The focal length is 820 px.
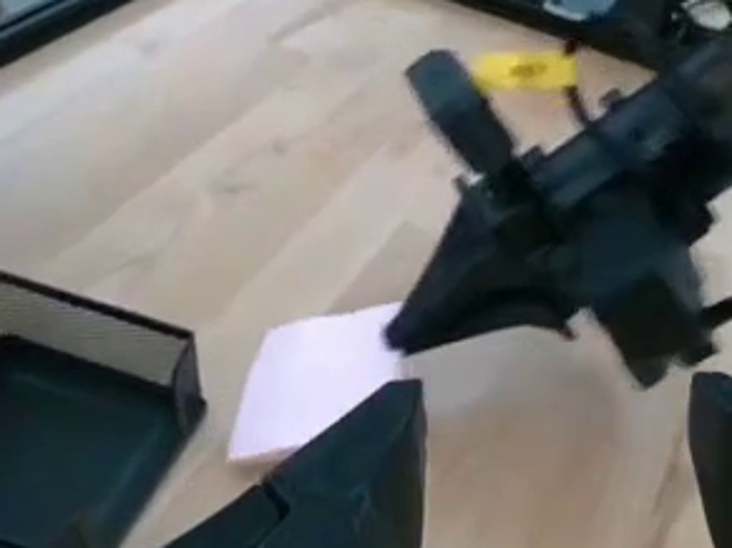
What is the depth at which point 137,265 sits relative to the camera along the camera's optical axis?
1.498 ft

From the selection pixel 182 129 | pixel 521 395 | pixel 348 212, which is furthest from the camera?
pixel 182 129

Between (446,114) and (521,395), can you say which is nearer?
(446,114)

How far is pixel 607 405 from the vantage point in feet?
1.31

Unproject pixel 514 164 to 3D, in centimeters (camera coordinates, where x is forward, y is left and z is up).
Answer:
(31.0, -5.8, 4.2)

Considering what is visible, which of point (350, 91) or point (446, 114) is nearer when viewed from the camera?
point (446, 114)

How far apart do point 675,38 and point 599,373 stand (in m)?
0.36

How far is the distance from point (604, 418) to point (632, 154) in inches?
5.84

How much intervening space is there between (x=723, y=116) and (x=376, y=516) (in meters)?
0.21

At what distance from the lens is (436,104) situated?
285 millimetres

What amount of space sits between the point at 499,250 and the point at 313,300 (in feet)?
0.48

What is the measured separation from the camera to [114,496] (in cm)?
35.1

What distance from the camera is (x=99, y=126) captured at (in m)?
0.54

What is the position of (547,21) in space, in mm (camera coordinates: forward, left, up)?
(672, -154, 214)

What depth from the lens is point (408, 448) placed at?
3.49 inches

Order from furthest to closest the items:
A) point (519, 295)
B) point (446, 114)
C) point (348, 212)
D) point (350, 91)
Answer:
point (350, 91) → point (348, 212) → point (519, 295) → point (446, 114)

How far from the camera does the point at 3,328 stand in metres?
0.40

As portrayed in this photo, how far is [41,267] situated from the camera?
0.45 m

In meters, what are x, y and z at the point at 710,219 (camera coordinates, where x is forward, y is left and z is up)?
(0.316, -0.141, 0.022)

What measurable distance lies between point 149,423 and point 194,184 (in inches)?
7.02

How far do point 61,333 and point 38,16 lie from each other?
320 millimetres

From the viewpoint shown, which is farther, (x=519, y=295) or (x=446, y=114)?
(x=519, y=295)

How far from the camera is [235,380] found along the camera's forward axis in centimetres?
40.2
